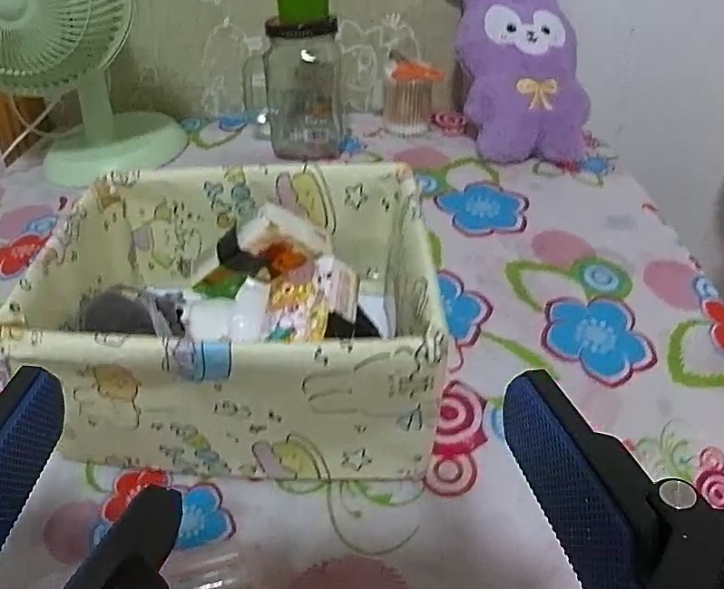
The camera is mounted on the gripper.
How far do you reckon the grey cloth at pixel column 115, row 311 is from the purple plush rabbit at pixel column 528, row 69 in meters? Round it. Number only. 0.45
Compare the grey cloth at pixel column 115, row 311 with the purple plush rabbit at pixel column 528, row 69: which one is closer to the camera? grey cloth
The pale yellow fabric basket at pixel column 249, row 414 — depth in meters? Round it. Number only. 0.23
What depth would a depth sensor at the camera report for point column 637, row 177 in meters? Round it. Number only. 0.72
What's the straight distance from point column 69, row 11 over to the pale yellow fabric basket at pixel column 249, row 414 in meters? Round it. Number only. 0.38
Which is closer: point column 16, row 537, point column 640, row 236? point column 16, row 537
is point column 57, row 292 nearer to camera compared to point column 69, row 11 yep
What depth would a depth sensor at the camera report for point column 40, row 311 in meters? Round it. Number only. 0.24
